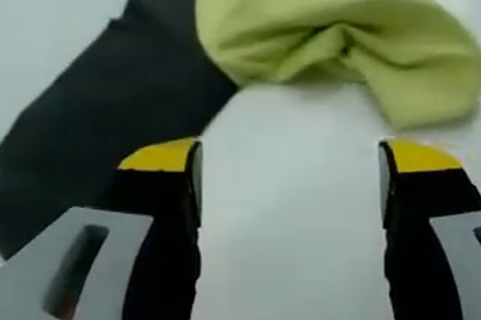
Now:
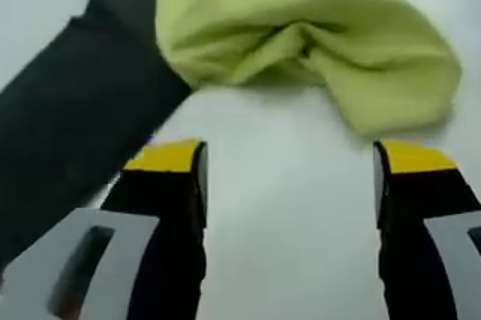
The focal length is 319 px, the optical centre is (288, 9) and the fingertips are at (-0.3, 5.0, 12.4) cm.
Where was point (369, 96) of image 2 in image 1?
[405, 92]
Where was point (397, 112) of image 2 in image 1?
[431, 108]
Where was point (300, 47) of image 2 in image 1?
[341, 46]
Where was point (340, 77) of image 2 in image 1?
[378, 74]
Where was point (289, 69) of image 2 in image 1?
[330, 67]
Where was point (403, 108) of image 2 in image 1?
[436, 104]
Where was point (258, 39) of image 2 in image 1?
[300, 39]
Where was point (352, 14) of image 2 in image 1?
[388, 15]
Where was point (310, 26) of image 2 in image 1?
[350, 27]
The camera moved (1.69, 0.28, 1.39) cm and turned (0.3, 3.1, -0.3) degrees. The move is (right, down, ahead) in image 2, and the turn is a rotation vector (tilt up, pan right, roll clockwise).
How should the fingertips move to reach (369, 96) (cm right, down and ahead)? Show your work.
Match in image 1: (405, 92)
Lens distortion: too large to triangulate
Depth by eye ~ 19.0 cm
Right of the camera ~ 5.1 cm
Down from the camera ~ 5.5 cm
Offset = (right, down, depth) - fingertips = (5.1, 5.5, 19.0) - (-0.3, 5.0, 12.4) = (5.4, 0.5, 6.6) cm
Would closing now pinch that exact spot? no
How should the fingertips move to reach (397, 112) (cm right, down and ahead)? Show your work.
Match in image 1: (431, 108)
Lens distortion: too large to triangulate
Depth by eye ~ 18.5 cm
Right of the camera ~ 6.9 cm
Down from the camera ~ 6.5 cm
Offset = (right, down, depth) - fingertips = (6.9, 6.5, 18.5) - (-0.3, 5.0, 12.4) = (7.2, 1.5, 6.1) cm
Would closing now pinch that exact spot? no
